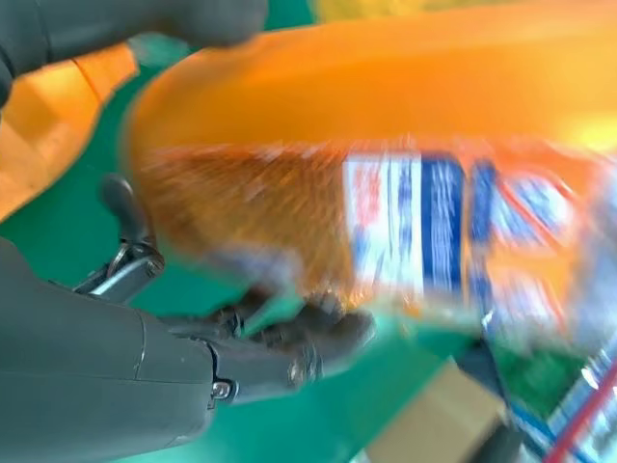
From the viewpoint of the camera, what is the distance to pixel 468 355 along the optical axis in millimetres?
760

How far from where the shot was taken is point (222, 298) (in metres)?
0.339

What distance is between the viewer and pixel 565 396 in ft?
7.207

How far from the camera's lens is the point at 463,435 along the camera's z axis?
64.6 centimetres
